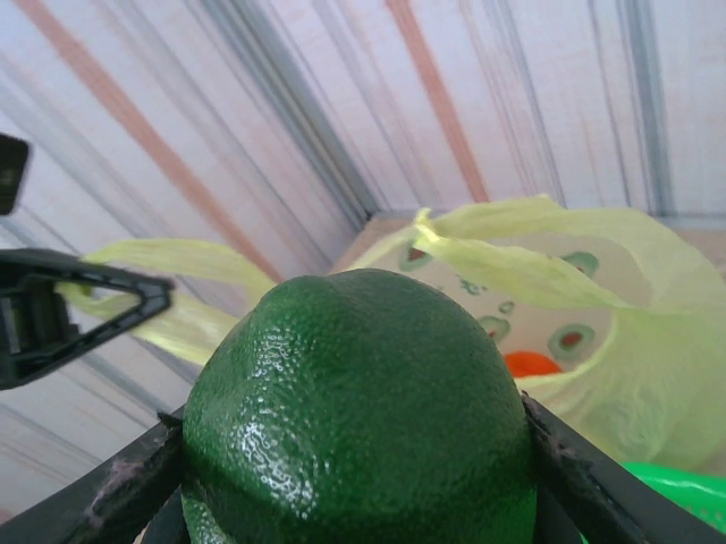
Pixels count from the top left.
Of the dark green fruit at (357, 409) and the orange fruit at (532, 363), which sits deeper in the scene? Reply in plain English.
The orange fruit sits farther back.

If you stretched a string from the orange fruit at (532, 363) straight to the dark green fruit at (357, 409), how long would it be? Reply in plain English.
0.426 metres or so.

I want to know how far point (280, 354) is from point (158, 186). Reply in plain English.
They're about 0.720 metres apart.

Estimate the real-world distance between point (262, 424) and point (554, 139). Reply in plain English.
0.633 metres or so.

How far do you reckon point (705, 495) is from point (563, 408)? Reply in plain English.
It comes to 0.092 metres.

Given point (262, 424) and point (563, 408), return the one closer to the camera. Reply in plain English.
Point (262, 424) sits closer.

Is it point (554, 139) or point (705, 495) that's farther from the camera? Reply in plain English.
Point (554, 139) sits farther back.

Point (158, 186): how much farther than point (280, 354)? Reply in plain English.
It's 0.635 metres farther away.

